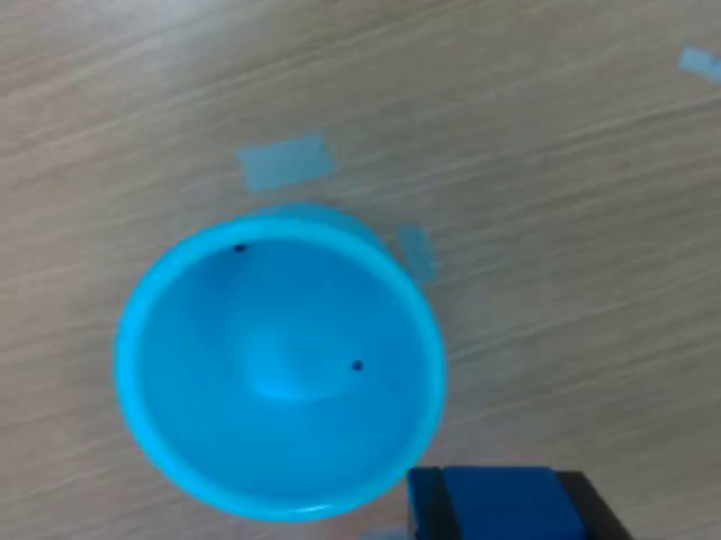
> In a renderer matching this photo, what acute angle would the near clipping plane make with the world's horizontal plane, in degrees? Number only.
16
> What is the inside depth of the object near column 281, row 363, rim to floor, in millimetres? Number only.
70
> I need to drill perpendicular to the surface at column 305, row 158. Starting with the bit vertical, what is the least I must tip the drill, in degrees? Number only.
0
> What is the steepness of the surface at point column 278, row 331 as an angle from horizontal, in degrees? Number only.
1
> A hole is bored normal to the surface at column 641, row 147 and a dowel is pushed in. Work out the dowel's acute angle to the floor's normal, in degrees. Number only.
0
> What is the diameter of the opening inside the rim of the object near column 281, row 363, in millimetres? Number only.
90
